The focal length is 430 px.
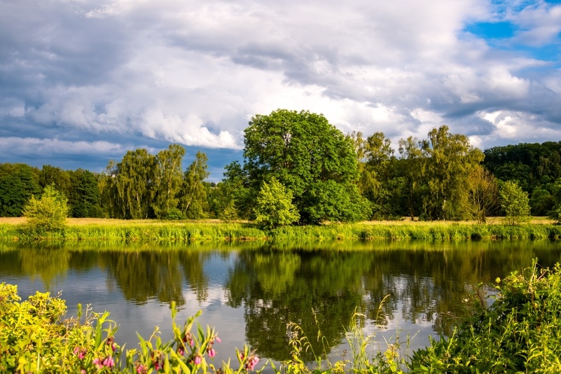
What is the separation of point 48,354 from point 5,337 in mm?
384

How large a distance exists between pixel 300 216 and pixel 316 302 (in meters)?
26.7

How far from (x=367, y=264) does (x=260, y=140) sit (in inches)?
819

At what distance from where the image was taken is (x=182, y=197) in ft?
181

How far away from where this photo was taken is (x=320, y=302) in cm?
1229

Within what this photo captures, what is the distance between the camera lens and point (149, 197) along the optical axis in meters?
52.9

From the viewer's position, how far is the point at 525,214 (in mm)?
38969

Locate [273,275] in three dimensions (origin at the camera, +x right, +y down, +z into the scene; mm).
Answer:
(-284, 3666, 17541)

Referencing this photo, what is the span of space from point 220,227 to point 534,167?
2687 inches

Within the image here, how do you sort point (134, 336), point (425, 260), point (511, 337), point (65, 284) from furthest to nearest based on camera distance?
point (425, 260)
point (65, 284)
point (134, 336)
point (511, 337)

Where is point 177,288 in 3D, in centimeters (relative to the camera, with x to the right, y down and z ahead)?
(-364, 360, 1511)

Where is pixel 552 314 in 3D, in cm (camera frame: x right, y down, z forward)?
(288, 135, 442)

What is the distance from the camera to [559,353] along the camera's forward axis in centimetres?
388

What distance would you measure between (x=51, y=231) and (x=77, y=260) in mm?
13674

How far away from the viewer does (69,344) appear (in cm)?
382

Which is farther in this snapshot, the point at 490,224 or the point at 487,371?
the point at 490,224

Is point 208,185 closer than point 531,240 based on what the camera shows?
No

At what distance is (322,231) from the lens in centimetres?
3525

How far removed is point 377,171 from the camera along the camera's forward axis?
5961cm

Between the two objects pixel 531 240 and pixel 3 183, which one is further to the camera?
pixel 3 183

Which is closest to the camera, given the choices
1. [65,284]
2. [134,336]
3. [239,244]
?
[134,336]

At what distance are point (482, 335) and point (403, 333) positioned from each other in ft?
14.9

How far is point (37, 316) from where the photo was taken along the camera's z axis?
14.8ft
